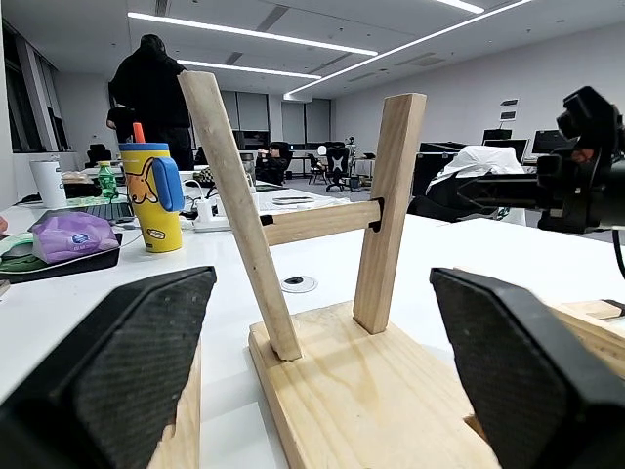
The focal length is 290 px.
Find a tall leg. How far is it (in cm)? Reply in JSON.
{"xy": [402, 117], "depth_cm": 23.7}
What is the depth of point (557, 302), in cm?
37.8
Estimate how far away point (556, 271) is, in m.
0.473
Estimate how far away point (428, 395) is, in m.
0.206
